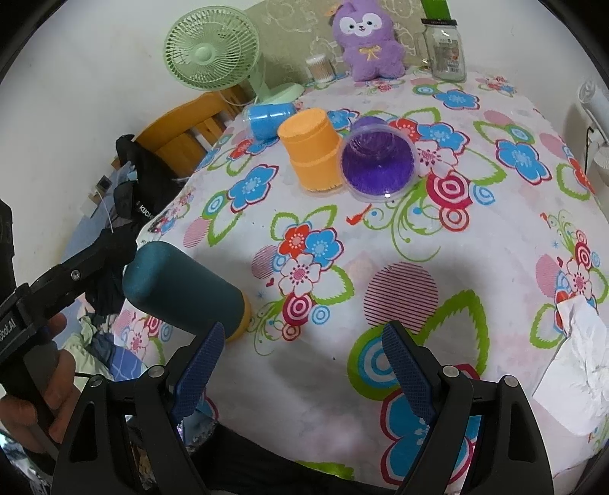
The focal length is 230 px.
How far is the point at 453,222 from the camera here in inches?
6.87

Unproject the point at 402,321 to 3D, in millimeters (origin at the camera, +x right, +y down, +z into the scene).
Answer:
(73, 45, 157)

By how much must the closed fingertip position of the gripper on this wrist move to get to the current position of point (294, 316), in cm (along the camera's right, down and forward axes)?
(-0.8, 1.1, 6.6)

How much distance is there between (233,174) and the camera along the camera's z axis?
1.206ft

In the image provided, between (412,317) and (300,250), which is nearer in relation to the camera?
(412,317)

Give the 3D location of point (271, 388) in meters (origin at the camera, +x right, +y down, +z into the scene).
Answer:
(-0.025, 0.105, 0.169)

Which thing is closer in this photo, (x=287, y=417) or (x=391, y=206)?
(x=287, y=417)

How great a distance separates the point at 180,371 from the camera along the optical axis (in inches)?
2.80

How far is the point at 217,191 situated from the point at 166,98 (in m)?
0.64

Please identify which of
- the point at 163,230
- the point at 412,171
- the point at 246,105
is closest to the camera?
the point at 412,171

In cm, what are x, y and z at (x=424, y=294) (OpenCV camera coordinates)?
(9.3, 2.6, 15.9)

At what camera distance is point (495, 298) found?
0.13 metres

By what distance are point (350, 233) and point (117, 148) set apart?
1.15 m

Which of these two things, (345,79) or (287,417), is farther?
(345,79)

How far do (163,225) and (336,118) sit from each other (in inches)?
14.67

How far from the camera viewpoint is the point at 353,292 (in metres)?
0.18

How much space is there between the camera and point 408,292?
166 millimetres

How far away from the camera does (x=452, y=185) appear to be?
0.629 ft

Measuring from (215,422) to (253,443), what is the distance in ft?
0.15

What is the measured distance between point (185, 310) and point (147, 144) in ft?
3.35

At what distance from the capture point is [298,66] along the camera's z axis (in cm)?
47.3

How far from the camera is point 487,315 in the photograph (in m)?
0.13

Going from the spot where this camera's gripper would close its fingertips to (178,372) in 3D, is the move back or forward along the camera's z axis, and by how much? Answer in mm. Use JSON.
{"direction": "back", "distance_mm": 59}

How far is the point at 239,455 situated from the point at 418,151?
361 millimetres

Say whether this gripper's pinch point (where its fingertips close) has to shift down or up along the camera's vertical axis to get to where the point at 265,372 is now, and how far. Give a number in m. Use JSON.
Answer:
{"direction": "down", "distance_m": 0.057}

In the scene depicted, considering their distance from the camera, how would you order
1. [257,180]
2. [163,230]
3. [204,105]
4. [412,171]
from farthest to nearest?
[204,105], [163,230], [257,180], [412,171]

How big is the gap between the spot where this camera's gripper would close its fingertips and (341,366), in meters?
0.06
